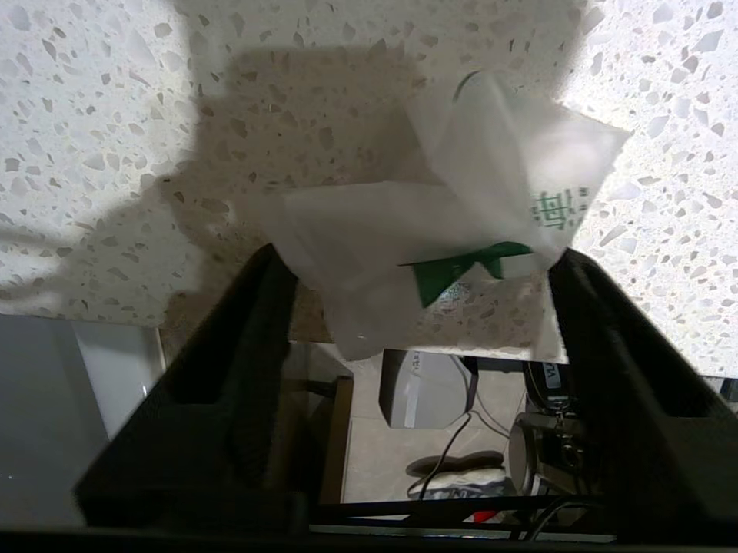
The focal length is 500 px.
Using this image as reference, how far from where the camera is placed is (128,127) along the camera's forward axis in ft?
0.417

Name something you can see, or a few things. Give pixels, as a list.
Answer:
- crumpled white toiletry packet (445, 206)

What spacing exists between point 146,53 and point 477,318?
0.113m

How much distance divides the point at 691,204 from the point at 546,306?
4.7 centimetres

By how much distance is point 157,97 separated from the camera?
0.123 m

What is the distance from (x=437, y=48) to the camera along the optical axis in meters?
0.113

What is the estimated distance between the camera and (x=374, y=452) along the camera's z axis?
1.403 metres

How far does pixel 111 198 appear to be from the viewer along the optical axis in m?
0.138

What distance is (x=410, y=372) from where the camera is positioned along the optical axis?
40.22 inches

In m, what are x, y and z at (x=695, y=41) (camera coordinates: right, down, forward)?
(0.073, -0.053, 0.109)

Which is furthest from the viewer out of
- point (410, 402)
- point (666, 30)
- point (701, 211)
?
point (410, 402)

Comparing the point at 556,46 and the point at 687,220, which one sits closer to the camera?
the point at 556,46

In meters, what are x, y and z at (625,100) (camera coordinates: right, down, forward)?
(0.061, -0.042, 0.117)

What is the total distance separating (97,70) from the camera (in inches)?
4.73

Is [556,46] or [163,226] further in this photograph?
[163,226]

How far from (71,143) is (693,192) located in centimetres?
16.1

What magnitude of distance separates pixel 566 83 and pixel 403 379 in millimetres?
952

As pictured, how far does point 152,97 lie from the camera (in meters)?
0.123
